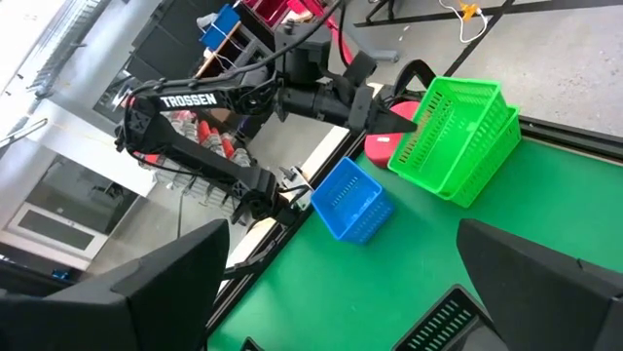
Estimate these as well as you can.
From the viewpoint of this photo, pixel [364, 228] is 20.7 in away.
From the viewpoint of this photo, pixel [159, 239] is 163.1 in away.
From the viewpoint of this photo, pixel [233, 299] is 29.0 in away.
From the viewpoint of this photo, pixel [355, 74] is 18.4 in away.
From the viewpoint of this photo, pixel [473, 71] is 71.6 in away.
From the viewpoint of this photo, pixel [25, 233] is 182.1 in away.
